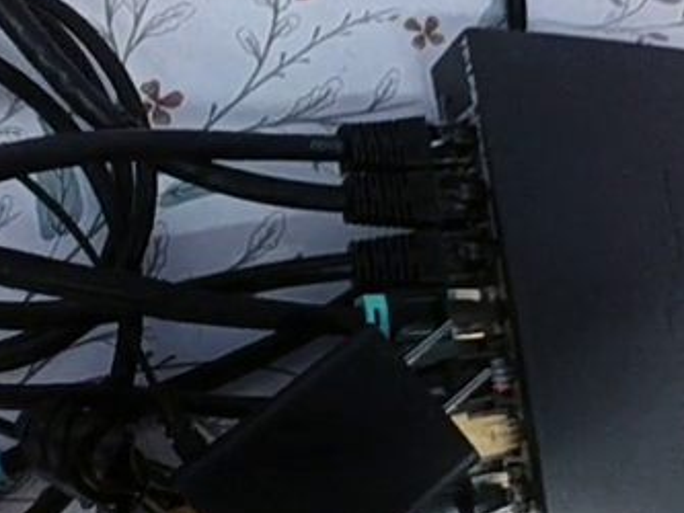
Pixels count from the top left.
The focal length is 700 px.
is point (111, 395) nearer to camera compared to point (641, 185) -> yes
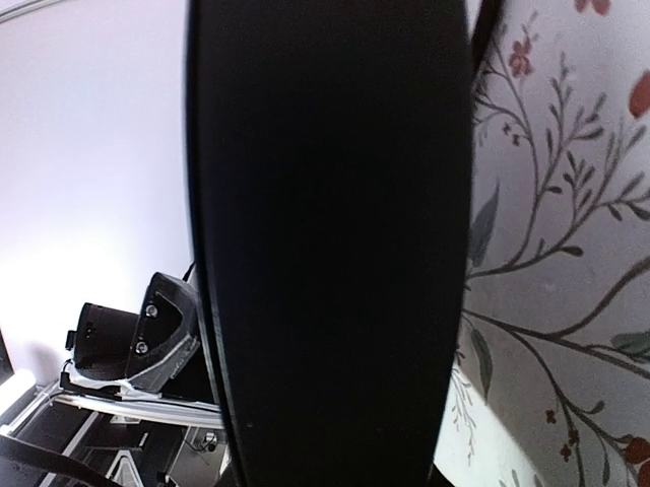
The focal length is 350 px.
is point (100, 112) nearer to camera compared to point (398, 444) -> no
